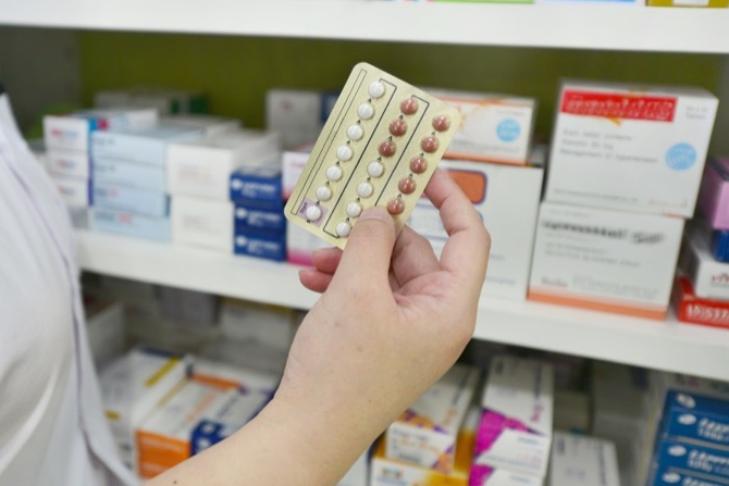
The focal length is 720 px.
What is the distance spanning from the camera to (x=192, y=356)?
1188 mm

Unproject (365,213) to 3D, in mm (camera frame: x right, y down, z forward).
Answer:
(0, -22, 538)

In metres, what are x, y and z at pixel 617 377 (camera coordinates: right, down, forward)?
(0.39, 0.21, 1.14)

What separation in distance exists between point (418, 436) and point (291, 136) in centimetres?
50

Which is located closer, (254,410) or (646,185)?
(646,185)

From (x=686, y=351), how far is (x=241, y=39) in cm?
85

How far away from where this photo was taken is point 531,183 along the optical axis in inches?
32.1

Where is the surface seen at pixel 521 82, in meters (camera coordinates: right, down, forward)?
(0.24, -0.24, 1.11)

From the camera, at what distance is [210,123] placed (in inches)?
42.7

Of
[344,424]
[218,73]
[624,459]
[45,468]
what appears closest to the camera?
[344,424]

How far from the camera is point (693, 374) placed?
0.80m

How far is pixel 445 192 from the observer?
59 centimetres

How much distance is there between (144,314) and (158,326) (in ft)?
0.13

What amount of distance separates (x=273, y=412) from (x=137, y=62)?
41.4 inches

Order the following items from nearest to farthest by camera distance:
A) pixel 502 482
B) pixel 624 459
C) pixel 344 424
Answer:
1. pixel 344 424
2. pixel 502 482
3. pixel 624 459

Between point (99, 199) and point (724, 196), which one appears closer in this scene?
point (724, 196)

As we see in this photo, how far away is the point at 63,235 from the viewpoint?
2.62ft

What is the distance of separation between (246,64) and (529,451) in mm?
787

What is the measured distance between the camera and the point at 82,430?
836 mm

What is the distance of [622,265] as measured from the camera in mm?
812

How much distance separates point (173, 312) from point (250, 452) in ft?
2.92

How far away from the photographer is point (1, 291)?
1.89 feet

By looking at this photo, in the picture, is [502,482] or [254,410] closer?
[502,482]
